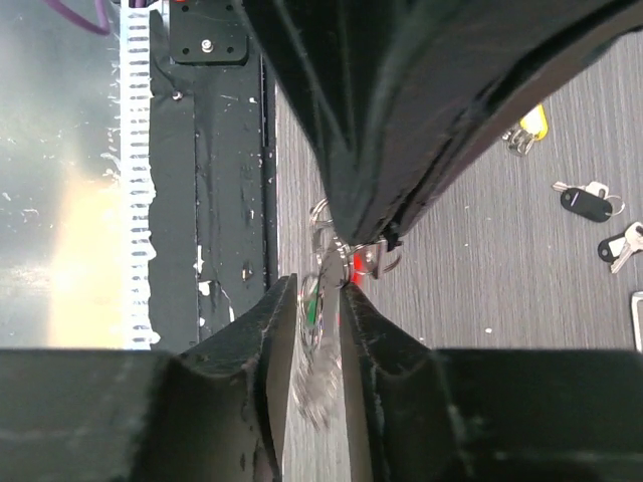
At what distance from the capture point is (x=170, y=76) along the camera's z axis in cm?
35.7

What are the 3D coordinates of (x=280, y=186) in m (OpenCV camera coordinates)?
(-0.038, -0.049, 0.358)

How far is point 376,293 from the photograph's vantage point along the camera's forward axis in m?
0.355

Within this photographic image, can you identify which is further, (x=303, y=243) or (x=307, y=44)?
(x=303, y=243)

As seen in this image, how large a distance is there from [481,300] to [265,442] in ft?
1.010

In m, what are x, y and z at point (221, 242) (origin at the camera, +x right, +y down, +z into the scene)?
(-0.091, 0.002, 0.353)

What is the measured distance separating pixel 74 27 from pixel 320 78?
39.4cm

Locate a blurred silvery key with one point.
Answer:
(319, 366)

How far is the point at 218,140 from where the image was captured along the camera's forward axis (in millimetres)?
357

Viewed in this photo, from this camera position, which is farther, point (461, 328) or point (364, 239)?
point (461, 328)

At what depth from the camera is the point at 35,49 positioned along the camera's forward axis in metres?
0.355

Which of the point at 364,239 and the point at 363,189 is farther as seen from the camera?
the point at 364,239

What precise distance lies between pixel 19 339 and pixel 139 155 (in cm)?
19.5

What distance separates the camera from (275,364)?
0.359 feet

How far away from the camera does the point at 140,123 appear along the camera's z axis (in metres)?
0.355

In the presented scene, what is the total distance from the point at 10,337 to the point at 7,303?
3.0 centimetres

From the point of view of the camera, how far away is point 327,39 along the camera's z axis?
0.076 metres

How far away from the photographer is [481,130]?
0.237 ft
